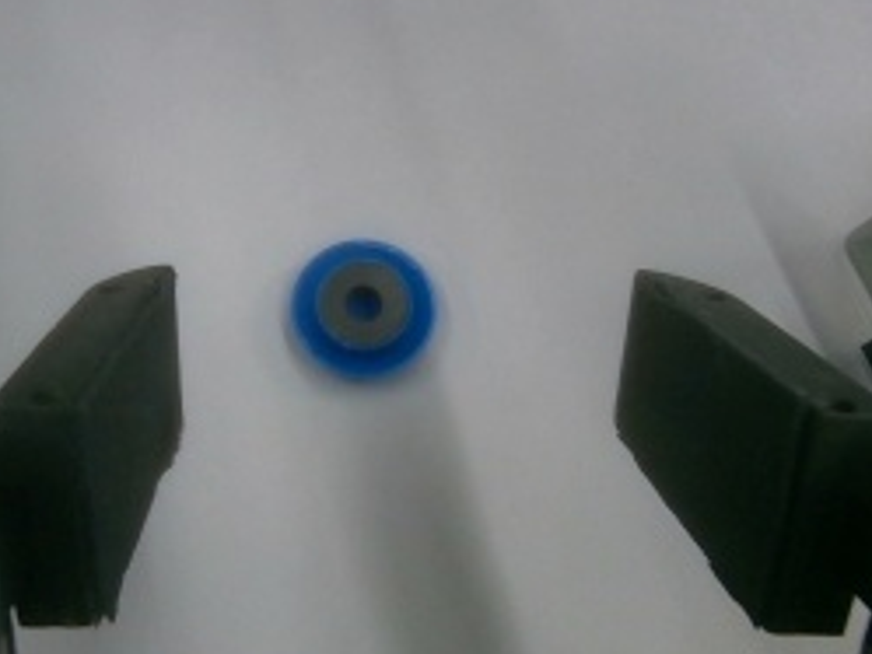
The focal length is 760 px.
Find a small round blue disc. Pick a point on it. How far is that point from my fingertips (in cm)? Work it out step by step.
Where the fingertips would meet: pixel (391, 310), depth ≈ 11.2 cm
Small round blue disc: pixel (362, 295), depth ≈ 15.7 cm
Forward = object depth - fingertip depth = 15.7 - 11.2 = 4.5 cm
Right of the fingertips ≈ -0.2 cm
Down from the fingertips ≈ 0.0 cm
Distance = √(forward² + right² + down²) = √(4.5² + (-0.2)² + 0.0²) = 4.5 cm
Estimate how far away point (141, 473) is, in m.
0.083
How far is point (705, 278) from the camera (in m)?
0.164
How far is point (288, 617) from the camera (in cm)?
13.8
